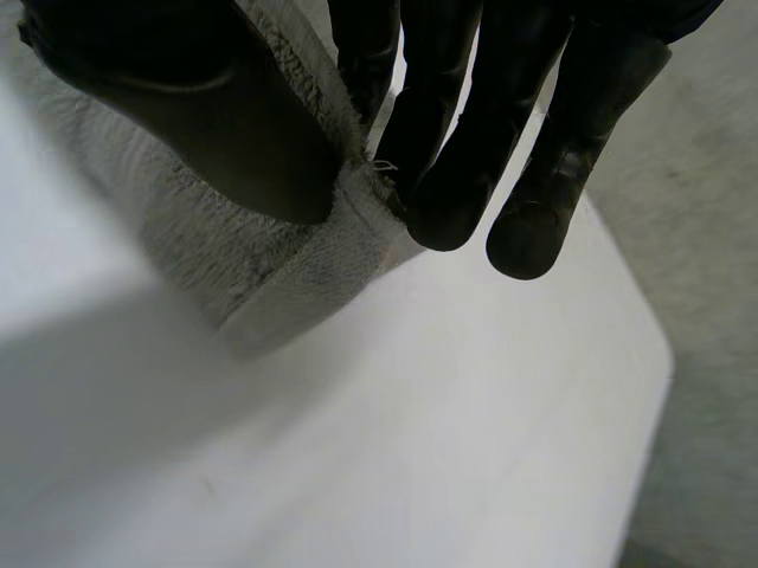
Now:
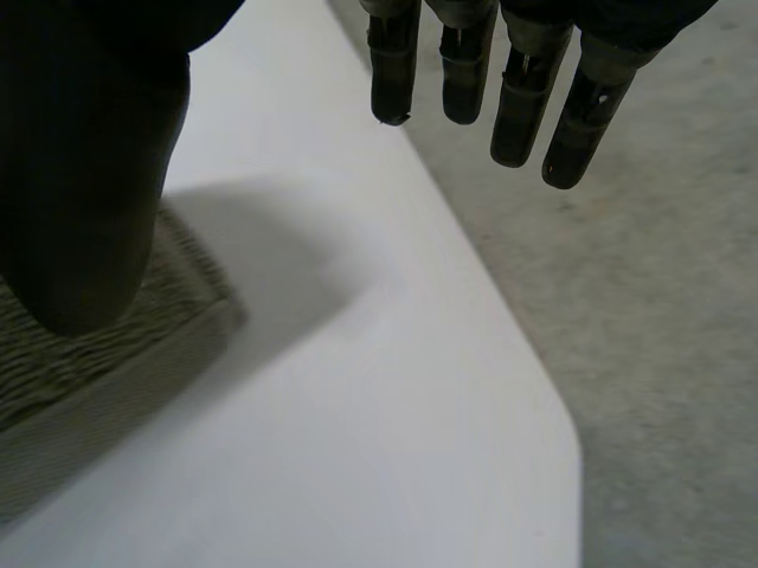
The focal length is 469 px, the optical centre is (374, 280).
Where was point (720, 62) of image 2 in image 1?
out of view
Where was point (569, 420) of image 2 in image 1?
[666, 344]
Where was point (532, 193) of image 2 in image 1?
[644, 163]
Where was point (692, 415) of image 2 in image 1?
out of view
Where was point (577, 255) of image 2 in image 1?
[680, 211]
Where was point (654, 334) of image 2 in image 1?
[745, 276]
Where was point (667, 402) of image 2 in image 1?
[755, 333]
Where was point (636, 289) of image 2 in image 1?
[731, 239]
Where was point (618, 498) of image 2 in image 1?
[708, 413]
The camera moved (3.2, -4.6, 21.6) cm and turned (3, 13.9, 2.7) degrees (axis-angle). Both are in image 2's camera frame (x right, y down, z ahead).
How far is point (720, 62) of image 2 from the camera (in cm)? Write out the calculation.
Same point in image 1: out of view, so can't triangulate
Depth by eye ≈ 39.6 cm
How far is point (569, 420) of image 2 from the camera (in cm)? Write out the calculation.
Same point in image 1: (666, 344)
Lens distortion: small
Corrected for the turn = (666, 344) rotated by (-3, -13.9, -2.7) degrees = (531, 351)
Parallax in y = 351 - 420 = -69 px
Pixels from centre = 351 - 280 = 71 px
Depth = (focal length * move down - pixels from centre * move ahead) / parallax = (469 * (-4.6) - 71 * 21.6) / (-69) = (-2157.4 - 1533.6) / (-69) = -3691 / (-69) = 53.5 cm
